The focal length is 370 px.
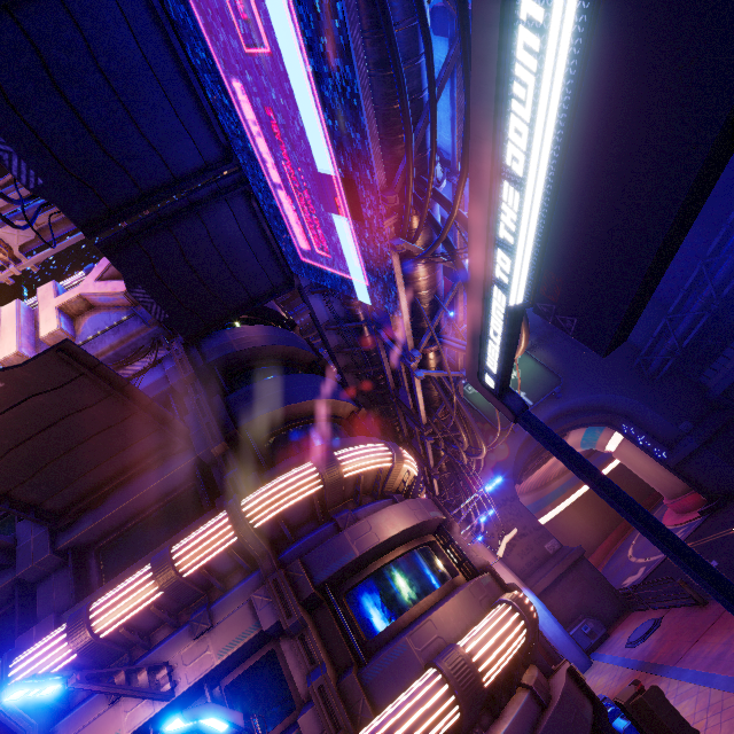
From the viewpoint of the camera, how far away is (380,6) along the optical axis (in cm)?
481

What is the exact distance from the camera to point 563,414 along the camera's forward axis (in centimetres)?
3325

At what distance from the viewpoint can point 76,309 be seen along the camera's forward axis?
13.1 meters

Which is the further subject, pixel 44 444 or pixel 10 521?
pixel 10 521

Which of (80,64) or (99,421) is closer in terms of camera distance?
(80,64)

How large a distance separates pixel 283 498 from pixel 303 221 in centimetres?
670

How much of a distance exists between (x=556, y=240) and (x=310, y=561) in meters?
7.82

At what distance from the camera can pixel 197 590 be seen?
26.1 feet

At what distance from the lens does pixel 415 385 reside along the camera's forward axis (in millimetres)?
12516

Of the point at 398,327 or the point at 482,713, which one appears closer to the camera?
the point at 482,713

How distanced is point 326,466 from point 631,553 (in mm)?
46193

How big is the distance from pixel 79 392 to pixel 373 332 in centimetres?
847

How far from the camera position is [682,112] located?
1778 millimetres

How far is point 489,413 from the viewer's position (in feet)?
104

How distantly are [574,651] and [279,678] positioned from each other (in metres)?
19.5

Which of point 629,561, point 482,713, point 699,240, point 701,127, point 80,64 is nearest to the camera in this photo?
point 701,127

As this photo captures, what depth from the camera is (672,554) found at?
3996 millimetres

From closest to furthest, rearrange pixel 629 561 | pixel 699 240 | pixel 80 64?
pixel 80 64, pixel 699 240, pixel 629 561

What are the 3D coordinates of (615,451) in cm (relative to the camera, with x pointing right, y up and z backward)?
(2634, -894, -3894)

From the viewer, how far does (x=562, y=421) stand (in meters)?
33.1

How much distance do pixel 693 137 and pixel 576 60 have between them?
0.79 m

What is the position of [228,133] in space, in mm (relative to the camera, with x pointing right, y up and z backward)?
(-3189, 5386, -8469)

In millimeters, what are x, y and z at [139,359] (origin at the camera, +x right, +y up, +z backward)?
(-7449, 244, -12008)
